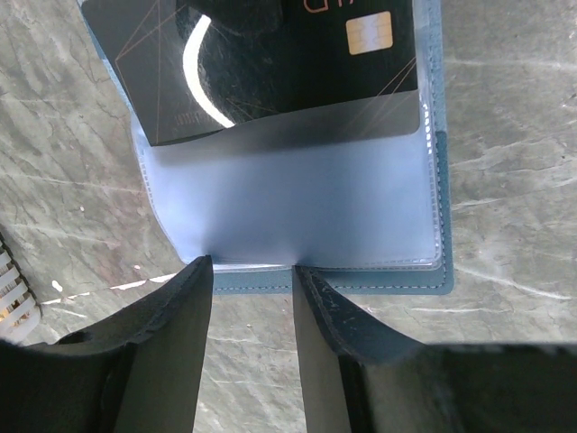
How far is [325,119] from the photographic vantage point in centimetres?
11.2

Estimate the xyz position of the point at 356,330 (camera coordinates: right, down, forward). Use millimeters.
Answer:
(14, 23, 80)

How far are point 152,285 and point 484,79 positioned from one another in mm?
157

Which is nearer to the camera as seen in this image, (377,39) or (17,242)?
(377,39)

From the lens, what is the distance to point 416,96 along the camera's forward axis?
104mm

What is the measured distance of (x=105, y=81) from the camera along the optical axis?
0.141 m

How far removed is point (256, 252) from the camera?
14.2cm

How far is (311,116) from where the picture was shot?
0.112 m

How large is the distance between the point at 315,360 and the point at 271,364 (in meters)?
0.115

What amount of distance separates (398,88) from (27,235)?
0.191 m

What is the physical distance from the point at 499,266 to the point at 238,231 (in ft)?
0.294

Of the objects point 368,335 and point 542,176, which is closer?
point 368,335

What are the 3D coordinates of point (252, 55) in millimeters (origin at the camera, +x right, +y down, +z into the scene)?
(-10, -44, 105)

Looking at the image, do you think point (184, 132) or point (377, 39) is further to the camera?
point (184, 132)

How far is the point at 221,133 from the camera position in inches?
4.78

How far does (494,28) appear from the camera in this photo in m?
0.104

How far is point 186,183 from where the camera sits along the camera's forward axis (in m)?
0.134
